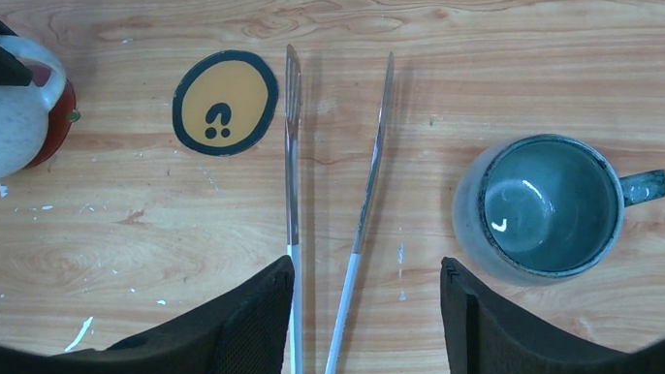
If the image's left-right axis were reversed, which side of the round sticker at (224, 102) would the handle at (647, 186) be on: right or left? Left.
Packing a shelf left to right in the order shown in the photo, does the round sticker at (224, 102) go in after or before the handle at (647, 186)? Before.
If a loop walks image rows from top to bottom, which of the round sticker at (224, 102) or the handle at (647, 186) does it hit last? The handle.
From the camera's view, which side of the gripper, left or right, is the same side the white mug at (13, 107) is on? Left.
